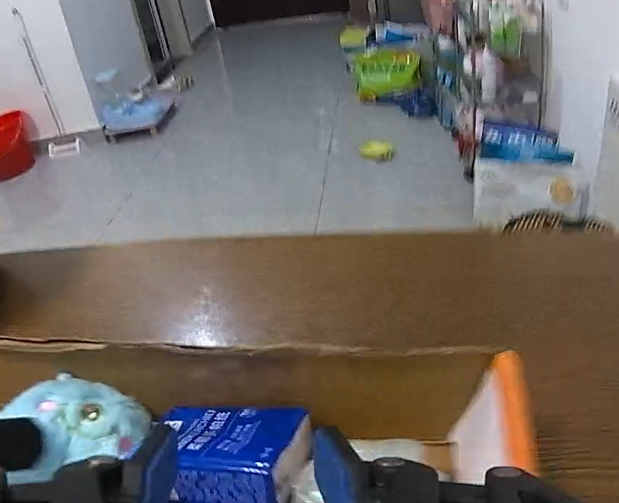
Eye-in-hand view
Q: From where this photo was taken, how far away is the blue tissue pack located at [237, 453] in metres? Reply in plain English.
A: Estimated at 0.20 metres.
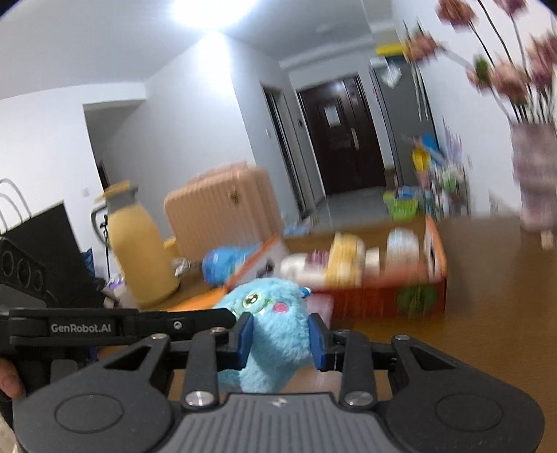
Q: From where this photo was taken, how far away is the brown tabletop located at [498, 320] in metres? Reply in plain English.
A: Estimated at 0.24 metres.
